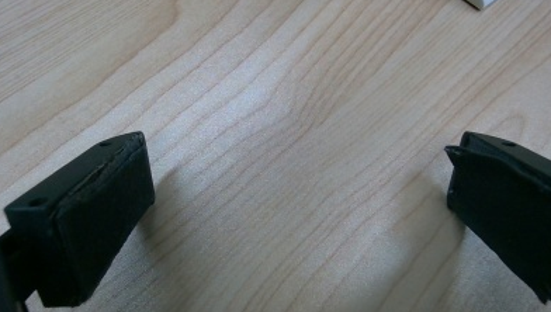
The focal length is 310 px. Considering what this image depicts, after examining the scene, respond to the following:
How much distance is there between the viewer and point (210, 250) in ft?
0.301

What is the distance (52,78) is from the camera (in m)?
0.114

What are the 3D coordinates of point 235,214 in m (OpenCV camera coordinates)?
(-0.012, 0.018, 0.096)

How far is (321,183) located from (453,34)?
0.278 ft

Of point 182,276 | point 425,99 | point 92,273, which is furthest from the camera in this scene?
point 425,99

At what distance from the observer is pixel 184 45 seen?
11.9 cm

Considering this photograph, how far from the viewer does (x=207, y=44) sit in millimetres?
120

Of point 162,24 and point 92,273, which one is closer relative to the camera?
point 92,273

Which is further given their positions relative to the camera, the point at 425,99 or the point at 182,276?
the point at 425,99

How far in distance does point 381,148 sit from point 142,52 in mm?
97

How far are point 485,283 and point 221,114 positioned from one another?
0.321ft

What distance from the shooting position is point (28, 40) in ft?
0.396

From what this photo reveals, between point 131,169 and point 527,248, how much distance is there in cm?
9.0

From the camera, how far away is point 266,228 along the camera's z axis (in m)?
0.094

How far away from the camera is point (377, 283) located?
3.48 inches

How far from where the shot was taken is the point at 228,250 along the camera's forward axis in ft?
0.301

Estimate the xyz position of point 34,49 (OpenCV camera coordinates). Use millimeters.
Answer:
(-94, -42, 119)

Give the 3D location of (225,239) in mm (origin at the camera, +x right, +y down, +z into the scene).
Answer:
(-15, 25, 93)

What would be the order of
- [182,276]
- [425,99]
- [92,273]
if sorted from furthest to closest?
[425,99], [182,276], [92,273]

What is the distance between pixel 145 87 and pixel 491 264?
0.421 feet

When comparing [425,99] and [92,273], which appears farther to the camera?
[425,99]

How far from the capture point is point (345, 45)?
0.392 feet
